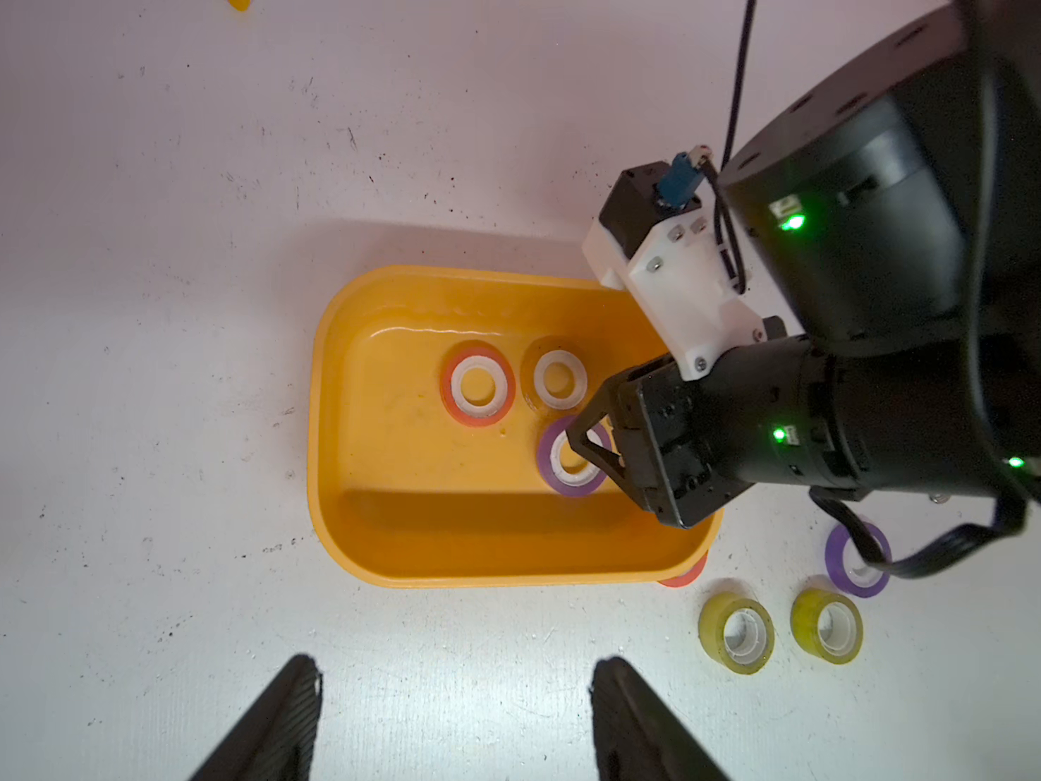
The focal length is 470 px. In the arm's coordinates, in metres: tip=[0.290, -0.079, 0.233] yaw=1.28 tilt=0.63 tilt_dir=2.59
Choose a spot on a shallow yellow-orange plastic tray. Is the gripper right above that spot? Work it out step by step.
Shallow yellow-orange plastic tray: at (434, 506)
Where the gripper would land: (394, 555)
Error right in the image ≈ 0.029 m
Error up in the image ≈ 0.024 m
Image right, in the arm's axes = (cos(yaw), sin(yaw)) = (cos(1.28), sin(1.28)) = (0.287, 0.958)
Image up, in the arm's axes = (-sin(yaw), cos(yaw)) = (-0.958, 0.287)
Move = error right * image right + error up * image up = 0.029 * (0.287, 0.958) + 0.024 * (-0.958, 0.287) = (-0.015, 0.035) m
Goal = tip + move = (0.290, -0.079) + (-0.015, 0.035) = (0.275, -0.044) m
Length of the move = sqrt((-0.015)^2 + 0.035^2) = 0.038 m
Lined up (within 0.02 m)? 0.038 >= 0.02, so no
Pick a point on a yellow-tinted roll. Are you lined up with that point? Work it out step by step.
Yellow-tinted roll: at (740, 650)
Where the gripper would land: (394, 555)
Error right in the image ≈ 0.251 m
Error up in the image ≈ -0.073 m
Image right, in the arm's axes = (cos(yaw), sin(yaw)) = (cos(1.28), sin(1.28)) = (0.287, 0.958)
Image up, in the arm's axes = (-sin(yaw), cos(yaw)) = (-0.958, 0.287)
Move = error right * image right + error up * image up = 0.251 * (0.287, 0.958) + (-0.073) * (-0.958, 0.287) = (0.142, 0.220) m
Goal = tip + move = (0.290, -0.079) + (0.142, 0.220) = (0.432, 0.141) m
Length of the move = sqrt(0.142^2 + 0.220^2) = 0.262 m
Lined up (within 0.02 m)? 0.262 >= 0.02, so no
